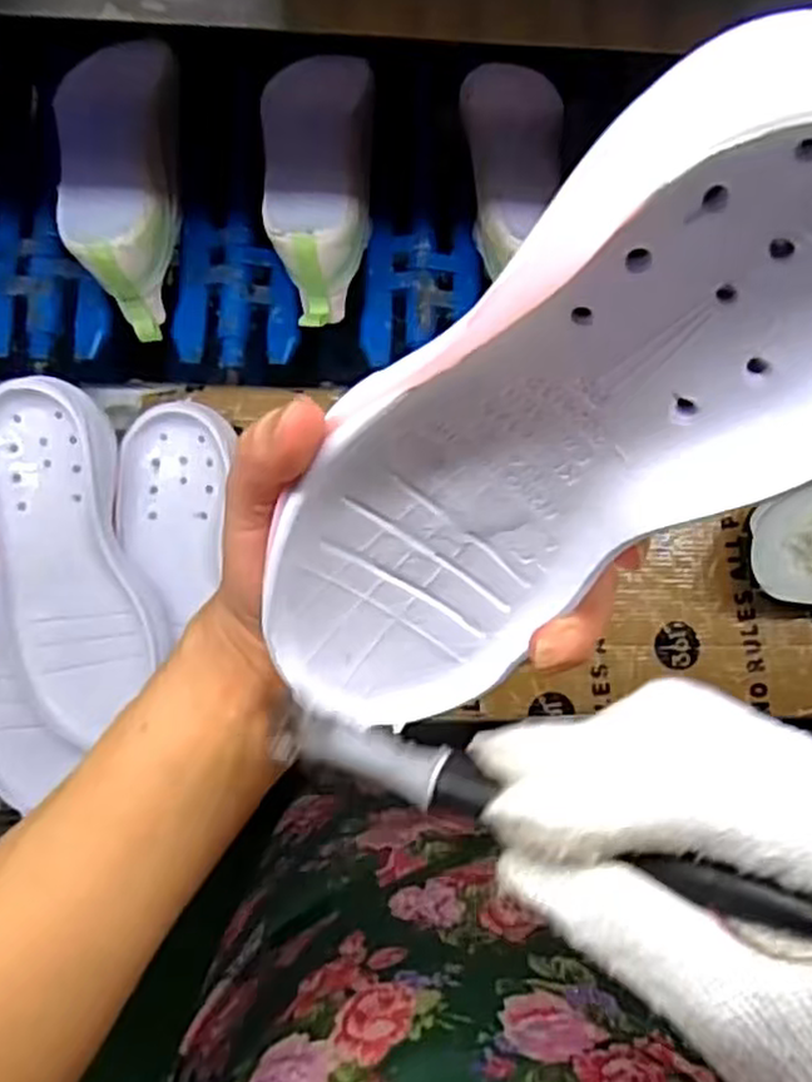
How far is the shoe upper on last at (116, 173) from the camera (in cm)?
58.4
